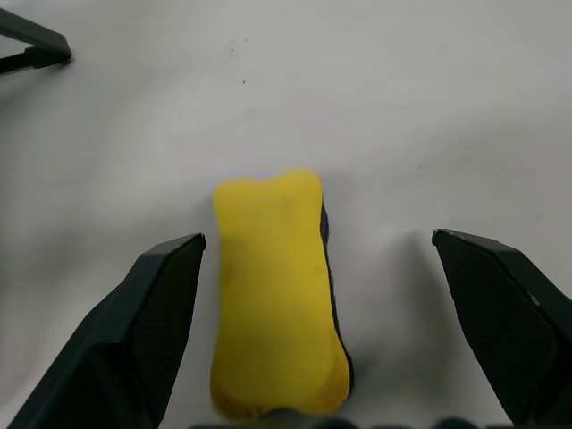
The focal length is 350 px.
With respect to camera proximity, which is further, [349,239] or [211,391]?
[349,239]

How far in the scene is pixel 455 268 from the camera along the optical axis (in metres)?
0.089

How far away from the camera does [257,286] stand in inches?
3.68

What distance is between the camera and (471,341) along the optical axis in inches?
3.23

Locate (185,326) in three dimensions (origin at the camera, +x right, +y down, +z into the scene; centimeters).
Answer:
(-2.2, 2.6, 8.2)

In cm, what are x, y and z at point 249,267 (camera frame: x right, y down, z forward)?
(-0.9, 1.5, 9.6)

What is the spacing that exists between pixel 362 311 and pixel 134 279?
6.4 cm

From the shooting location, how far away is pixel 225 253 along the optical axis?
3.95 inches

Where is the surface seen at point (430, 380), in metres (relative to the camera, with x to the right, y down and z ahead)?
(0.038, 0.043, 0.090)

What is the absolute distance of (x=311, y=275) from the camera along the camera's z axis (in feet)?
0.308

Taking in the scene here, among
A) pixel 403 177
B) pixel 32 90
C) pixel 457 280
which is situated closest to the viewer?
pixel 457 280

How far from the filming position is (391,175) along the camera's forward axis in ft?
0.400

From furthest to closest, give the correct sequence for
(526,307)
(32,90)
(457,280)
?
(32,90) → (457,280) → (526,307)

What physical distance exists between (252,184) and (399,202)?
49 mm

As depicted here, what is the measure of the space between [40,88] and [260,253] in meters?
0.148

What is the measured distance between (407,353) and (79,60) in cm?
19.3

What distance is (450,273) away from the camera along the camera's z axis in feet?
0.295

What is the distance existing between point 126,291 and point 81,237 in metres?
0.071

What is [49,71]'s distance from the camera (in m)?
0.172

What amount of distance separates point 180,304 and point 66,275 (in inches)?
2.45

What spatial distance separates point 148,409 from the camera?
66 mm

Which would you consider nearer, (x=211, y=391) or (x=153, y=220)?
(x=211, y=391)

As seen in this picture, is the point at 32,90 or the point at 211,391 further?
the point at 32,90
